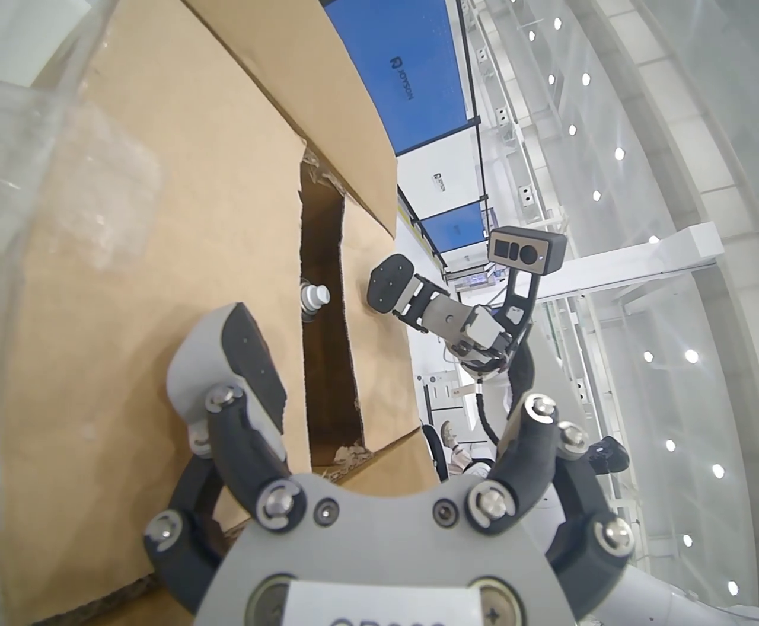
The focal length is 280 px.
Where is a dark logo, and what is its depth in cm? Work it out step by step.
Position in the image: (396, 61)
Edges: (394, 57), (409, 99)
Span in the image = sqrt((409 - 394)^2 + (99 - 57)^2) = 45 px
Physical span: about 34.5 cm
Depth = focal length * physical span / span in the image = 280 * 34.5 / 45 = 214.7 cm
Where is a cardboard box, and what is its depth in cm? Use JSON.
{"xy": [227, 107], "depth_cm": 13.5}
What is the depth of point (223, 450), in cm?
6.8
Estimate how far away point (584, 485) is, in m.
0.070
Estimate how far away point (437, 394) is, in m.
2.818
